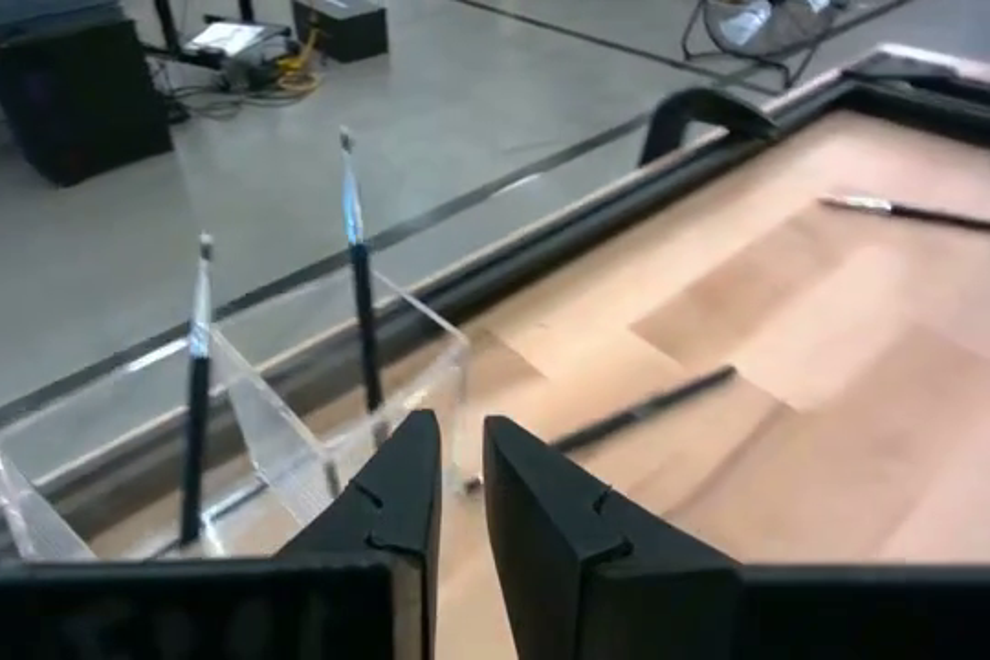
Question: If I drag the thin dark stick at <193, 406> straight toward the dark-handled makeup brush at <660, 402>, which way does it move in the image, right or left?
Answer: right

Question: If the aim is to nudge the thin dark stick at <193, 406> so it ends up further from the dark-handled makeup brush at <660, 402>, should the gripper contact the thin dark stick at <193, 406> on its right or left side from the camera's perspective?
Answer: right

